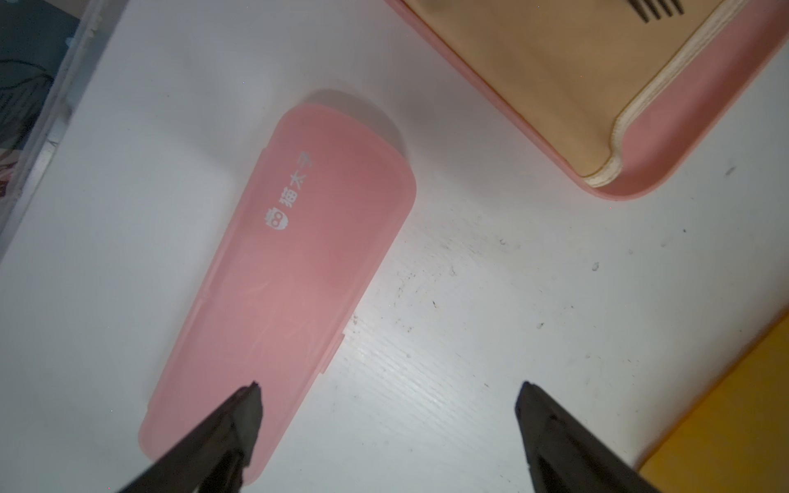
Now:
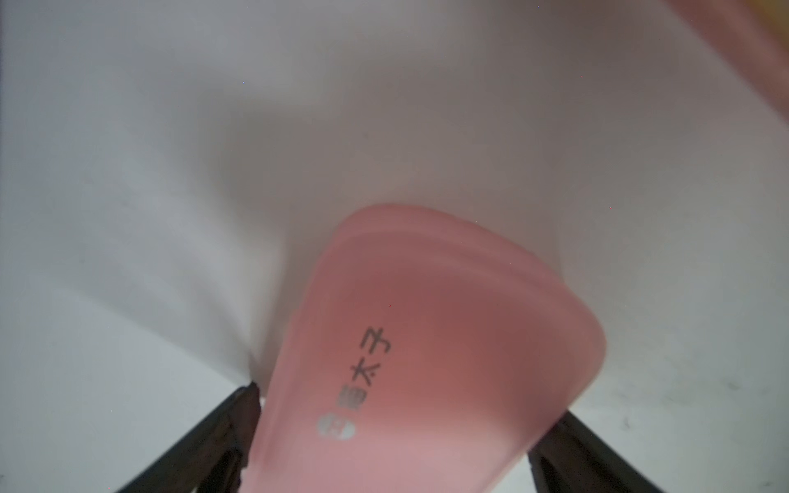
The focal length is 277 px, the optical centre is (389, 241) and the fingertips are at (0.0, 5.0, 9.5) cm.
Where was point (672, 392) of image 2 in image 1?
[472, 245]
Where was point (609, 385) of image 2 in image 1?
[438, 239]
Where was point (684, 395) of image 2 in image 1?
[479, 248]
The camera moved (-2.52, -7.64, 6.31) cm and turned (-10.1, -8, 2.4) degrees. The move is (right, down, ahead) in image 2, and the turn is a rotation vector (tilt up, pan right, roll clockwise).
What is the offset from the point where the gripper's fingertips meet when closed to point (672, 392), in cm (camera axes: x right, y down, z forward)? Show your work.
Same point in image 1: (472, 245)
Lens distortion: small
Without the rotation = (472, 245) rotated by (10.1, 8, -2.4) degrees = (517, 190)
Shift in y = 190 − 392 = -202 px
Pixels from centre = 190 − 241 = -51 px
Depth = (focal length × move down − pixels from centre × move ahead) / shift = (277 × (-7.64) − (-51) × 6.31) / (-202) = (-2116.28 − (-321.81)) / (-202) = -1794.47 / (-202) = 8.9 cm
Right of the camera ≈ 9.2 cm
Down from the camera ≈ 4.6 cm
From the fingertips = (right, down, depth) − fingertips = (9.2, 4.6, 8.9) − (0.0, 5.0, 9.5) = (9.2, -0.4, -0.6) cm
Between the fingers? no
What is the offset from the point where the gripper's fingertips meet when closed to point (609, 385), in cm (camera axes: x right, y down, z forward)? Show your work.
Same point in image 1: (438, 239)
Lens distortion: small
Without the rotation = (438, 239) rotated by (10.1, 8, -2.4) degrees = (479, 186)
Shift in y = 186 − 385 = -199 px
Pixels from centre = 186 − 241 = -55 px
Depth = (focal length × move down − pixels from centre × move ahead) / shift = (277 × (-7.64) − (-55) × 6.31) / (-199) = (-2116.28 − (-347.05)) / (-199) = -1769.23 / (-199) = 8.9 cm
Right of the camera ≈ 7.1 cm
Down from the camera ≈ 4.4 cm
From the fingertips = (right, down, depth) − fingertips = (7.1, 4.4, 8.9) − (0.0, 5.0, 9.5) = (7.1, -0.6, -0.6) cm
Between the fingers? no
